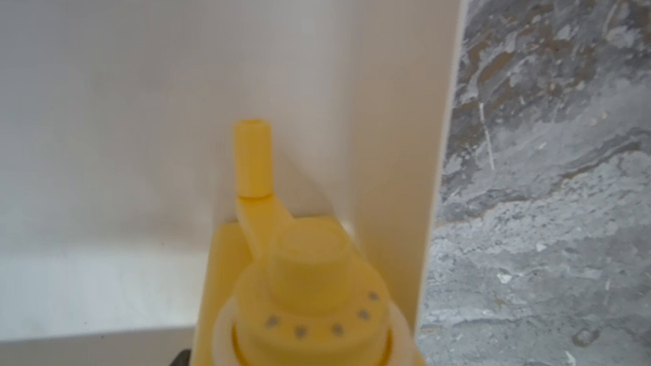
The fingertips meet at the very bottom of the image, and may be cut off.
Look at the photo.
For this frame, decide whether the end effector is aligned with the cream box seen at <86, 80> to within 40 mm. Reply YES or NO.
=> NO.
